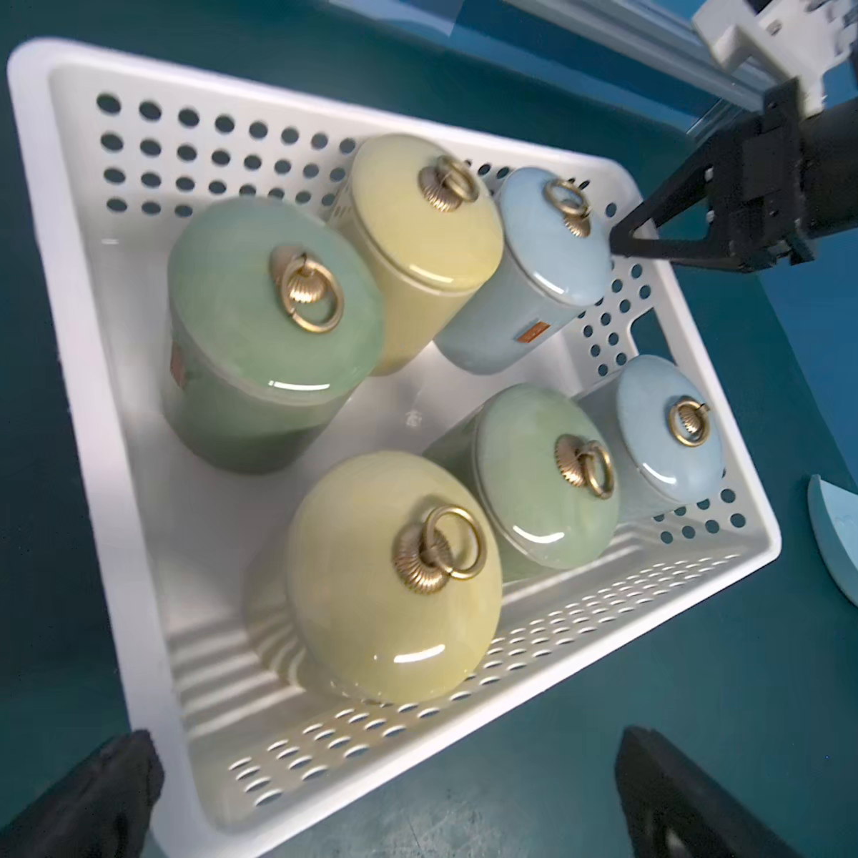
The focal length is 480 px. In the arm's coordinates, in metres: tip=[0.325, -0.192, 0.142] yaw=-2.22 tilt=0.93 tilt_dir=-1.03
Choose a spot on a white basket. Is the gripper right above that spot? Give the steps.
White basket: pixel (272, 752)
Where the gripper would land: (257, 697)
Gap right in the picture ≈ 0.003 m
Gap up in the picture ≈ -0.017 m
Picture right, in the arm's axes = (cos(yaw), sin(yaw)) = (cos(-2.22), sin(-2.22)) = (-0.605, -0.797)
Picture up, in the arm's axes = (-sin(yaw), cos(yaw)) = (0.797, -0.605)
Move = gap right × picture right + gap up × picture up = 0.003 × (-0.605, -0.797) + (-0.017) × (0.797, -0.605) = (-0.015, 0.008) m
Goal = tip + move = (0.325, -0.192) + (-0.015, 0.008) = (0.310, -0.184) m
Length of the move = √((-0.015)² + 0.008²) = 0.017 m
Lined up (within 0.02 m)? 0.017 < 0.02, so yes
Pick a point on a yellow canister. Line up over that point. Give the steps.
Yellow canister: pixel (415, 212)
Where the gripper would land: (257, 697)
Gap right in the picture ≈ 0.029 m
Gap up in the picture ≈ 0.177 m
Picture right, in the arm's axes = (cos(yaw), sin(yaw)) = (cos(-2.22), sin(-2.22)) = (-0.605, -0.797)
Picture up, in the arm's axes = (-sin(yaw), cos(yaw)) = (0.797, -0.605)
Move = gap right × picture right + gap up × picture up = 0.029 × (-0.605, -0.797) + 0.177 × (0.797, -0.605) = (0.124, -0.130) m
Goal = tip + move = (0.325, -0.192) + (0.124, -0.130) = (0.449, -0.322) m
Length of the move = √(0.124² + (-0.130)²) = 0.180 m
Lined up before moving (within 0.02 m)? 0.180 ≥ 0.02, so no
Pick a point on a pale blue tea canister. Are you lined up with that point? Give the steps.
Pale blue tea canister: pixel (544, 287)
Where the gripper would land: (257, 697)
Gap right in the picture ≈ 0.109 m
Gap up in the picture ≈ 0.177 m
Picture right, in the arm's axes = (cos(yaw), sin(yaw)) = (cos(-2.22), sin(-2.22)) = (-0.605, -0.797)
Picture up, in the arm's axes = (-sin(yaw), cos(yaw)) = (0.797, -0.605)
Move = gap right × picture right + gap up × picture up = 0.109 × (-0.605, -0.797) + 0.177 × (0.797, -0.605) = (0.075, -0.194) m
Goal = tip + move = (0.325, -0.192) + (0.075, -0.194) = (0.400, -0.386) m
Length of the move = √(0.075² + (-0.194)²) = 0.208 m
Lined up (within 0.02 m)? 0.208 ≥ 0.02, so no
